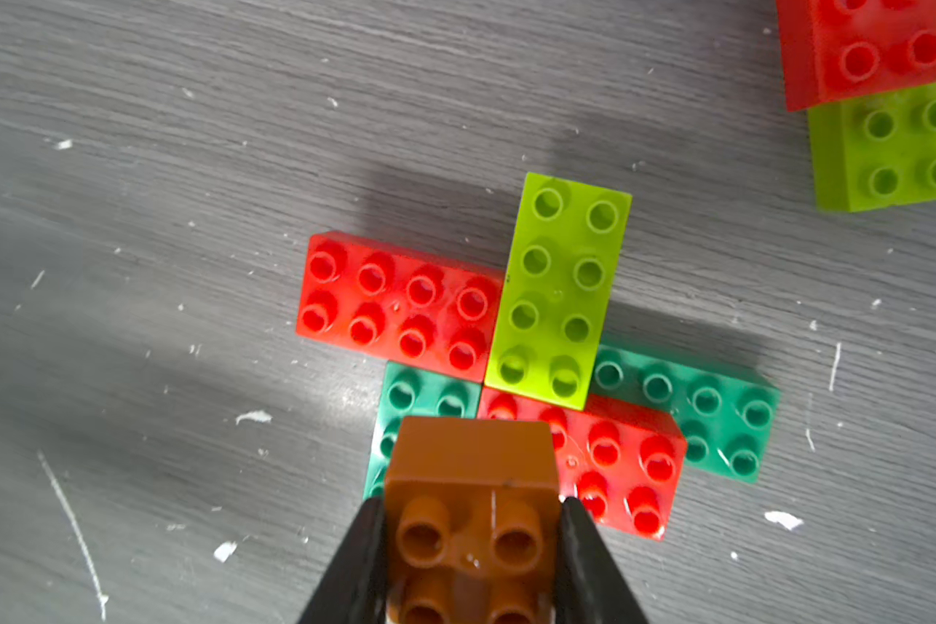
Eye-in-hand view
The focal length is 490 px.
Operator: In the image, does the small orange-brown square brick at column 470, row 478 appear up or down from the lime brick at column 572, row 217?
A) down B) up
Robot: A
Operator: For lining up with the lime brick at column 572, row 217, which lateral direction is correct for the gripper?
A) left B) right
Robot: B
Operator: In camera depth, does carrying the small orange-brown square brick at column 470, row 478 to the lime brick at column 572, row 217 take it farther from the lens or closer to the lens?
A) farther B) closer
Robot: A
